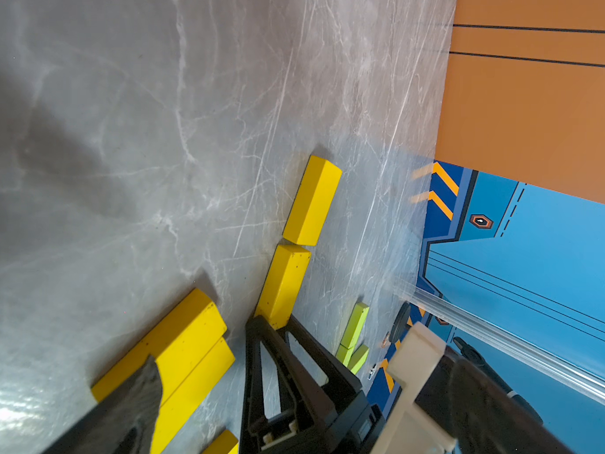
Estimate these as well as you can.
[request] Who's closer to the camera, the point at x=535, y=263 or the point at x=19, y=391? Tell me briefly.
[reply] The point at x=19, y=391.
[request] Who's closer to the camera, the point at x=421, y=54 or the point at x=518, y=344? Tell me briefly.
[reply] The point at x=421, y=54.
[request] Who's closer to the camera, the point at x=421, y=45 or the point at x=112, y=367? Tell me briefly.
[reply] The point at x=112, y=367.
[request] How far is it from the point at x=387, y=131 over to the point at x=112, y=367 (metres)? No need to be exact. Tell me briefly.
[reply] 0.29 m or so.
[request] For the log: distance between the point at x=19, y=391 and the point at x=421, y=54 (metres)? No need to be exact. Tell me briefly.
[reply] It's about 0.40 m.
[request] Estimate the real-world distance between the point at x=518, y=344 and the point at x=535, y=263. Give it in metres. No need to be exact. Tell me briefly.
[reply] About 0.37 m.
